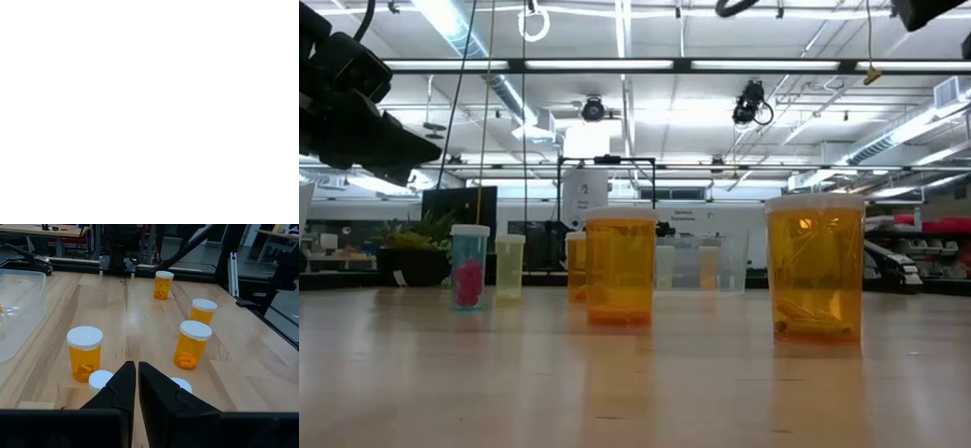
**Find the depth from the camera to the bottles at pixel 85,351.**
about 25.3 cm

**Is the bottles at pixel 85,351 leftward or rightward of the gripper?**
left

